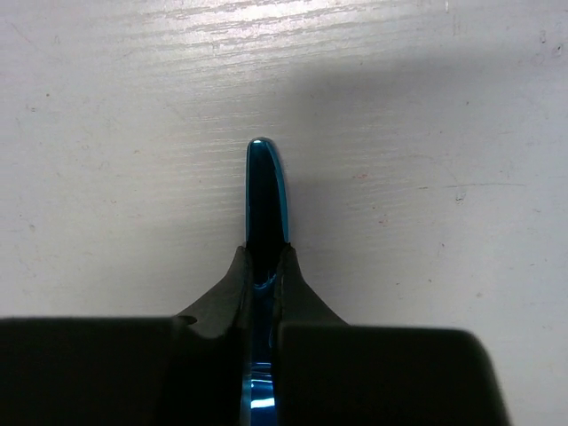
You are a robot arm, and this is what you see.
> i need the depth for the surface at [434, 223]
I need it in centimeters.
Looks like 14.0 cm.
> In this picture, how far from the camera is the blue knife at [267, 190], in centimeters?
Somewhere near 13.7 cm.
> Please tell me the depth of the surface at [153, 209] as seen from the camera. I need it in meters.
I'd estimate 0.144 m.
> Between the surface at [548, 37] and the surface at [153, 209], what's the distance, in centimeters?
It's about 15.5 cm.
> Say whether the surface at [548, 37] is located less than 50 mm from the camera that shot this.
no
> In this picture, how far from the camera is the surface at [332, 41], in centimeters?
Somewhere near 11.7 cm.
